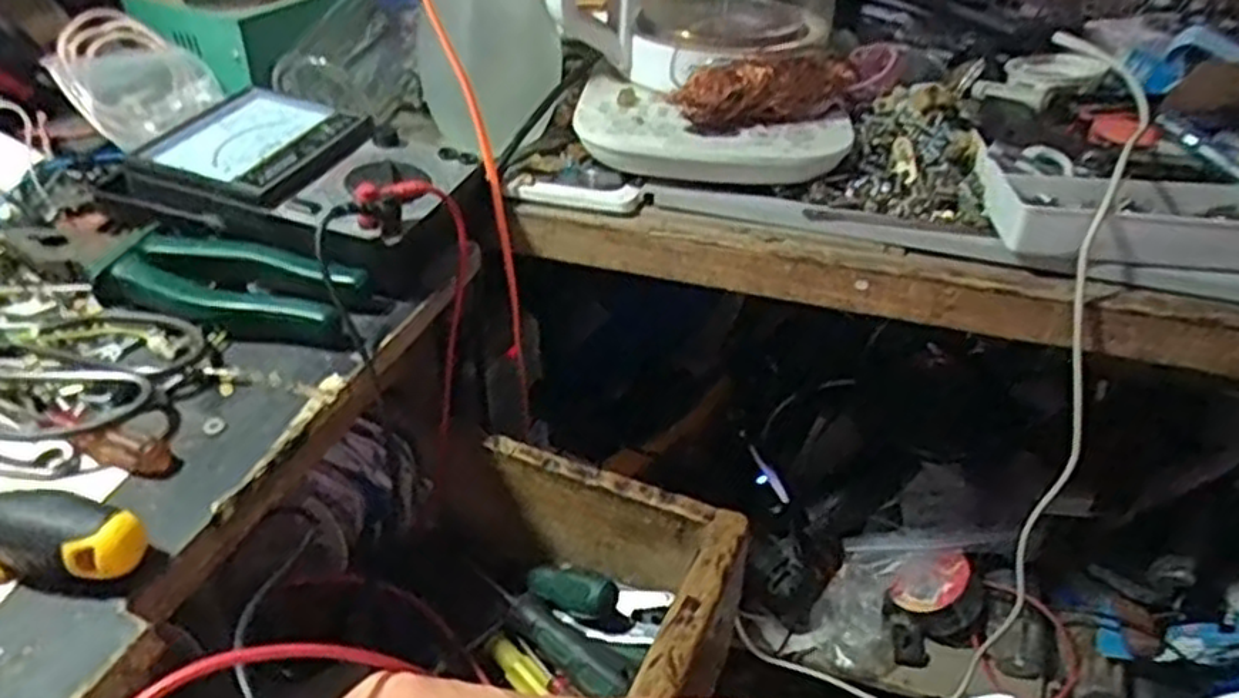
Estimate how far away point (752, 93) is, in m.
0.525
